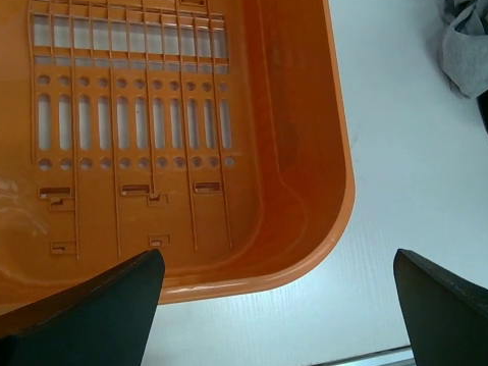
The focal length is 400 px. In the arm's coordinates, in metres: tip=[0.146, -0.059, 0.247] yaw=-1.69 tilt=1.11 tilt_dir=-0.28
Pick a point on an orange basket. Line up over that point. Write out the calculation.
Orange basket: pixel (289, 164)
Where the gripper would land: (225, 271)
Error right in the image ≈ 0.061 m
Error up in the image ≈ 0.091 m
Image right, in the arm's axes = (cos(yaw), sin(yaw)) = (cos(-1.69), sin(-1.69)) = (-0.119, -0.993)
Image up, in the arm's axes = (-sin(yaw), cos(yaw)) = (0.993, -0.119)
Move = error right * image right + error up * image up = 0.061 * (-0.119, -0.993) + 0.091 * (0.993, -0.119) = (0.083, -0.071) m
New position = tip + move = (0.146, -0.059) + (0.083, -0.071) = (0.229, -0.130) m
Distance to move = sqrt(0.083^2 + (-0.071)^2) = 0.109 m
Lined up to begin with (within 0.02 m)? 0.109 >= 0.02, so no
